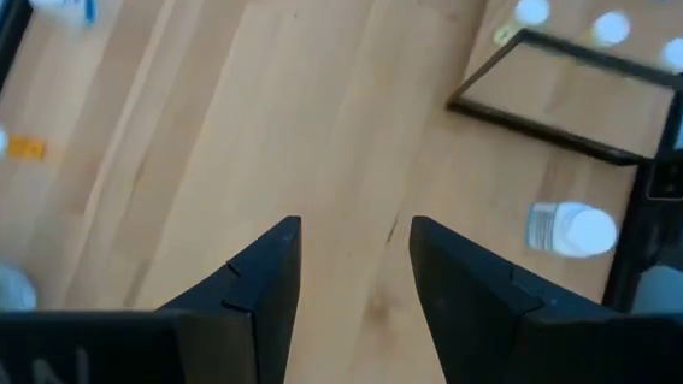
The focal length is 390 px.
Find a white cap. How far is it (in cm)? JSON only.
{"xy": [534, 10], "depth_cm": 33.4}
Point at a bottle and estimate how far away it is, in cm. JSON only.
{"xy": [571, 228], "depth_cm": 34.0}
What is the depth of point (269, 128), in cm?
42.6
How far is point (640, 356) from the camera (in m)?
0.038
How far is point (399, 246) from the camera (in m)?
0.416
